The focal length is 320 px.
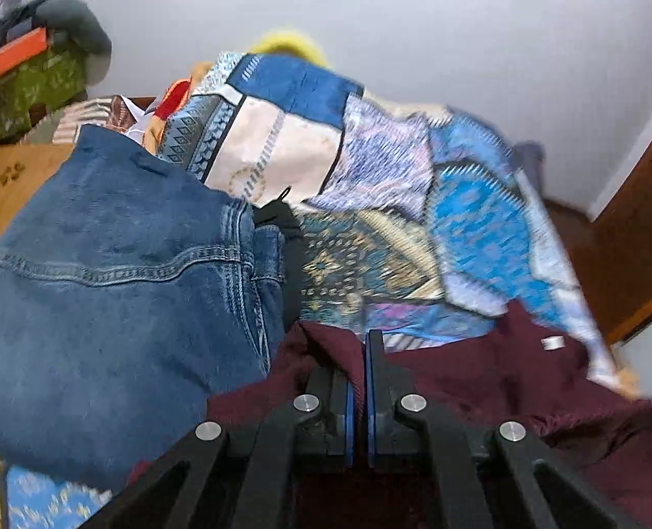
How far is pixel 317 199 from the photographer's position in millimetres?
410

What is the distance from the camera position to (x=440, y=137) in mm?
503

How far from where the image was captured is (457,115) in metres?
0.55

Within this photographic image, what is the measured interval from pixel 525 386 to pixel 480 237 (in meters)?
0.25

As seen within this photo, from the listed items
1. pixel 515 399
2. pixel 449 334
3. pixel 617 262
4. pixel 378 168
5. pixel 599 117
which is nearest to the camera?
pixel 515 399

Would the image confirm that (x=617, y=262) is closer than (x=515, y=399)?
No

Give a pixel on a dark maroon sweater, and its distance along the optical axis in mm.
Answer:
[503,382], 212 mm

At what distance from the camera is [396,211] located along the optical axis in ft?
1.22

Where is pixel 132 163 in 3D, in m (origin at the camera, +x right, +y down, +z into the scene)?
(-0.157, -0.079, 0.209)

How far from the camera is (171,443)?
0.13 meters

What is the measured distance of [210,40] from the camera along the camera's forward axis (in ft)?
3.19

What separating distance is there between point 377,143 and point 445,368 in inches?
15.10

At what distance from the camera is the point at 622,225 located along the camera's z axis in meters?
1.32

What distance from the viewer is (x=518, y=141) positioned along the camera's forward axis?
1.29 metres

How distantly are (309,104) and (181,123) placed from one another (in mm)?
203

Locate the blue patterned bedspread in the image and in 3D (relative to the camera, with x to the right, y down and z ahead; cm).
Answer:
[467,217], at (19.8, -6.7, 41.0)

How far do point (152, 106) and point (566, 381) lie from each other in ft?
2.19

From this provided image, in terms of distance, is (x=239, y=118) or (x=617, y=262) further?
(x=617, y=262)

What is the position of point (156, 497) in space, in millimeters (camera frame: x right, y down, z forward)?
(-37, 48, 46)
